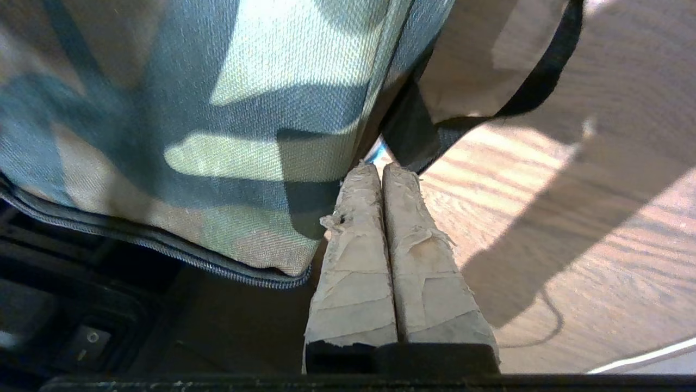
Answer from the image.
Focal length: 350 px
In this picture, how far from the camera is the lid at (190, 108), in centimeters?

The lid at (190, 108) sits about 11.1 centimeters away.

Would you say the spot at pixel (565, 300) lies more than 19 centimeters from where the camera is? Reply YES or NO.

YES

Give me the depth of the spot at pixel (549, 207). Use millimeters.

Approximately 348 millimeters.

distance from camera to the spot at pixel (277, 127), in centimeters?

The depth is 10.5 centimeters.

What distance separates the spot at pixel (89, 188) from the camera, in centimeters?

Roughly 16.2 centimeters from the viewpoint.

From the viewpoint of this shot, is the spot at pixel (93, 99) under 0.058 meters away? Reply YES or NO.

NO

